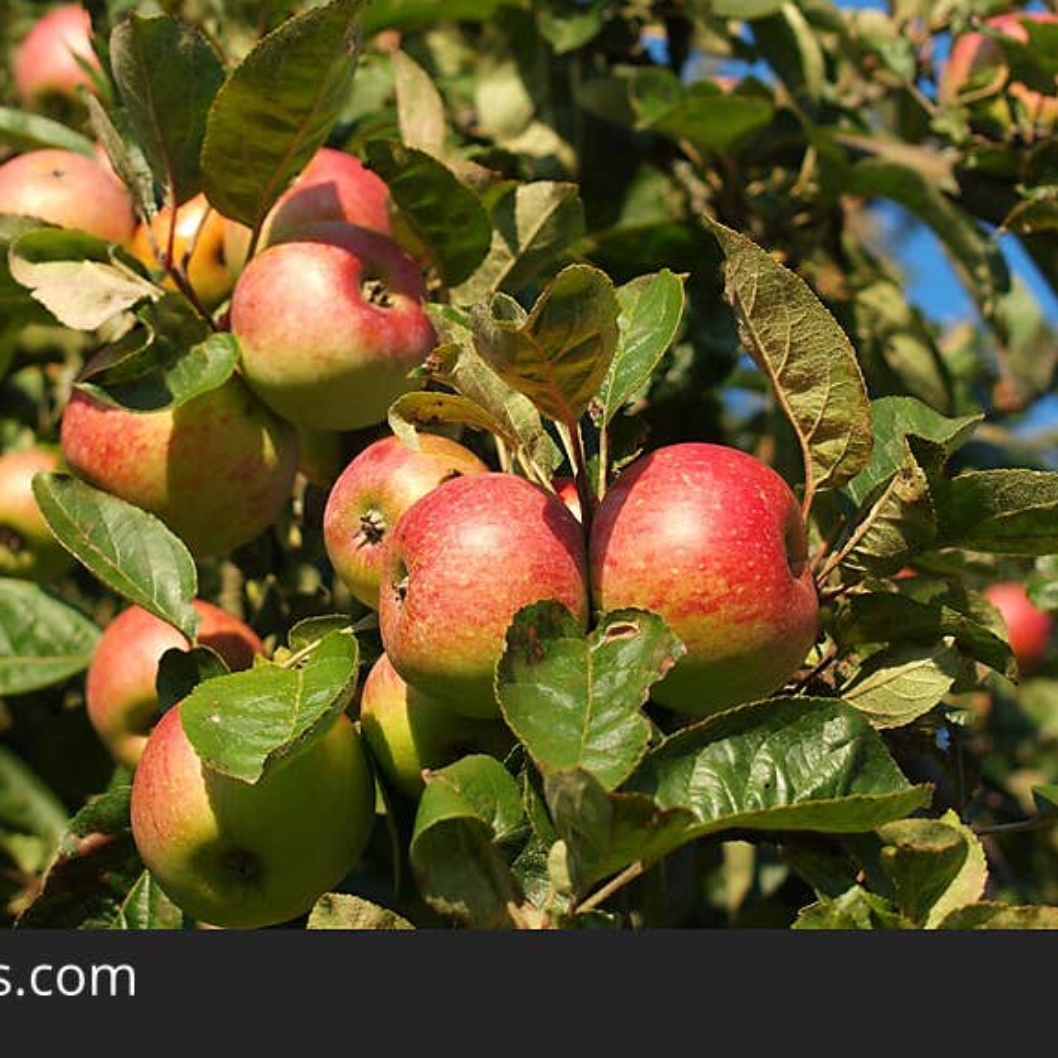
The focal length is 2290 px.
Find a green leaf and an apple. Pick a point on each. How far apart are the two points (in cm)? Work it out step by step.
Green leaf: at (801, 359), depth: about 63.6 cm
Apple: at (709, 569), depth: about 60.0 cm
Offset in the image plane: about 6.4 cm
Depth offset = 63.6 - 60.0 = 3.6 cm
Straight-line distance = sqrt(offset in the image plane^2 + depth offset^2) = sqrt(6.4^2 + 3.6^2) = 7.3 cm
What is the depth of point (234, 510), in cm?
74.1
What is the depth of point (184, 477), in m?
0.729
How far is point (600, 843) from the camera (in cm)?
56.1
